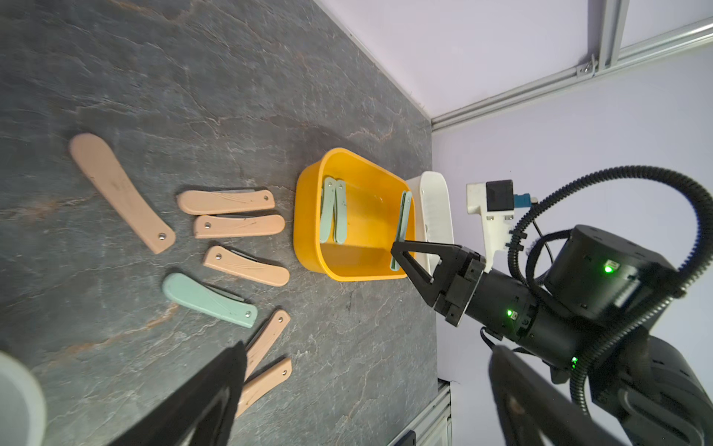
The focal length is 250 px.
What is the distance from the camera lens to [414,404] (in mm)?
550

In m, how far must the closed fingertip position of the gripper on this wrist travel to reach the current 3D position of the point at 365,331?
0.37

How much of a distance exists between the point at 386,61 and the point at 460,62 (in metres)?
0.18

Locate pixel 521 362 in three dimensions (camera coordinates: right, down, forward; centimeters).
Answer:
(5.4, 4.4, 8.3)

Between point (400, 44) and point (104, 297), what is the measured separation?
0.61 meters

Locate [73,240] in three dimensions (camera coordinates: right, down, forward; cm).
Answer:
(-21.6, 1.4, 18.8)

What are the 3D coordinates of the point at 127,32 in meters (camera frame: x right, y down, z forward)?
(-0.207, -0.156, 0.223)

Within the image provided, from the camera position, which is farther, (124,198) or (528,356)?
(528,356)

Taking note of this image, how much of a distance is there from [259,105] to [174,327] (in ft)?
0.81

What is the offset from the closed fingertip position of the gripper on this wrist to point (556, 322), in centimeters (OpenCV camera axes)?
(16.9, 3.2, 12.1)

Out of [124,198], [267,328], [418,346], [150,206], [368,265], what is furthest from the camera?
[418,346]

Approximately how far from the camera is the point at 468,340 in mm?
695

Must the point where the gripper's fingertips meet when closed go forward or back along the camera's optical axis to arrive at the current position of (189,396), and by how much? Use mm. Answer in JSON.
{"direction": "back", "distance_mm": 27}

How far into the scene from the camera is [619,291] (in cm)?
18.5

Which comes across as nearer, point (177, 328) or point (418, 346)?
point (177, 328)

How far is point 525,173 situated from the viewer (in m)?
0.65

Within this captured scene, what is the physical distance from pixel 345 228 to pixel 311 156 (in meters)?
0.12

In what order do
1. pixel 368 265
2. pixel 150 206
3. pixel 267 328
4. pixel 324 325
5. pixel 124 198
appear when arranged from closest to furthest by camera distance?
pixel 124 198
pixel 150 206
pixel 267 328
pixel 324 325
pixel 368 265

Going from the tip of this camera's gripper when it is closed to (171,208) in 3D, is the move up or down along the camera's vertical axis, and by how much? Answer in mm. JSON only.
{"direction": "up", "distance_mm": 60}

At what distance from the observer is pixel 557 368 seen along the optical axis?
0.731 feet

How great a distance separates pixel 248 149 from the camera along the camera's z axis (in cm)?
30.2

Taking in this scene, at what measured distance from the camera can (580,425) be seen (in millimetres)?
60

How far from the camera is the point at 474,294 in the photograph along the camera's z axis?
9.39 inches

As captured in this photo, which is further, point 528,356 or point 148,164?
point 528,356

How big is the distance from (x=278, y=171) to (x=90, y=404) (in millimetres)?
258

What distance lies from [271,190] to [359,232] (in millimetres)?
179

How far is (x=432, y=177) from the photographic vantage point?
22.99 inches
